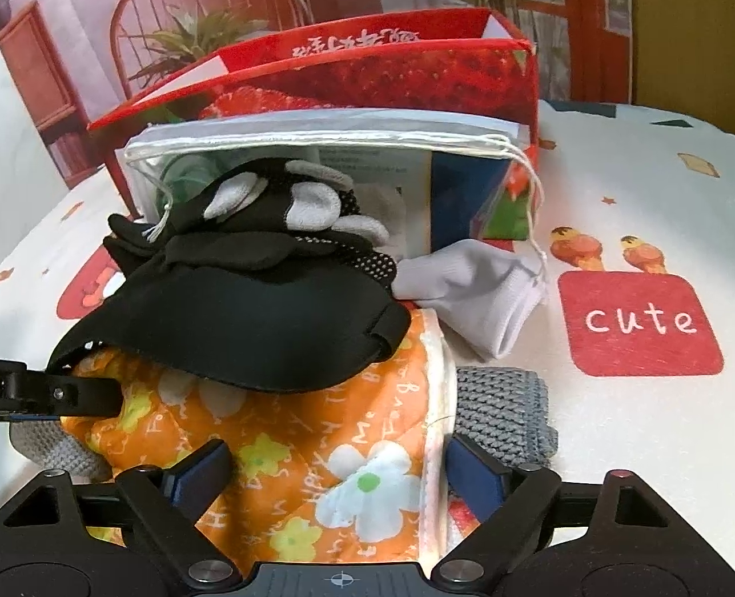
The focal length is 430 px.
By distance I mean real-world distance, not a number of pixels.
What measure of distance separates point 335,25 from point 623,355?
16.44 inches

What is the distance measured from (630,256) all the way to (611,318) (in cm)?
6.7

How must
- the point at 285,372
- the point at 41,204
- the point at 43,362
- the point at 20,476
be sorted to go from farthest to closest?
the point at 41,204 → the point at 43,362 → the point at 20,476 → the point at 285,372

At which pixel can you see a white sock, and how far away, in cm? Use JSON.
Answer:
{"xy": [477, 295], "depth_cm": 21.2}

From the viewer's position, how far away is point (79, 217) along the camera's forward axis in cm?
49.6

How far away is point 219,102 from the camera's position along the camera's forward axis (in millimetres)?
245

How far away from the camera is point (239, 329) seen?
0.156 m

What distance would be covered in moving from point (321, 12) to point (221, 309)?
65.3 cm

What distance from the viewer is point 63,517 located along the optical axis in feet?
0.180

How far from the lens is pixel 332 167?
20.3 centimetres

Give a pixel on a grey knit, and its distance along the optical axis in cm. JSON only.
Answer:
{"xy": [499, 409], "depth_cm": 14.4}

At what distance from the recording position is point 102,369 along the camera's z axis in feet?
0.528

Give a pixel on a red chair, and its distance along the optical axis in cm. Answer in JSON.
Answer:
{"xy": [205, 5], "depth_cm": 59.5}

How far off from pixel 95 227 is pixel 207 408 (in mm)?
427

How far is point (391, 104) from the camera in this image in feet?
0.759

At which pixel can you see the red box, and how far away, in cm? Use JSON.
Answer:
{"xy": [414, 77], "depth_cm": 21.6}

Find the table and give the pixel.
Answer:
(699,461)

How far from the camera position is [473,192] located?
0.220 m

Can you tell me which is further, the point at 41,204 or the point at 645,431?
the point at 41,204

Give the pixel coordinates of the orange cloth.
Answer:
[299,461]

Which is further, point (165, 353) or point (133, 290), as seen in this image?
point (133, 290)

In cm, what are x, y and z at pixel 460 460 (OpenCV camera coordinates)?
(2.7, 4.6, 11.5)

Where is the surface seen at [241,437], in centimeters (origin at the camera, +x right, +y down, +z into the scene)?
(-4.6, 5.0, 14.5)
